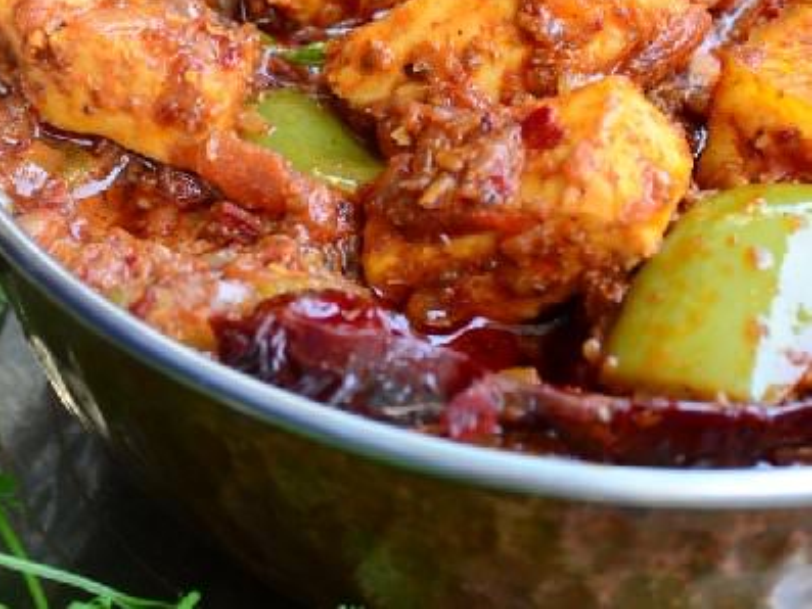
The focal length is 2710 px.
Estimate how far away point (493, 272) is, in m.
0.257
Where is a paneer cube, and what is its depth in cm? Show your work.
Position in the image: (522, 23)
Endpoints: (330, 60), (698, 7)
Apparent span = √((698 − 330)² + (60 − 7)²) = 372 px
Real span ≈ 3.7 cm
Distance from the camera = focal length × real span / apparent span = 2710 × 3.7 / 372 = 27.0 cm
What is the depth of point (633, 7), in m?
0.266
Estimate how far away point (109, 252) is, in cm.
25.8
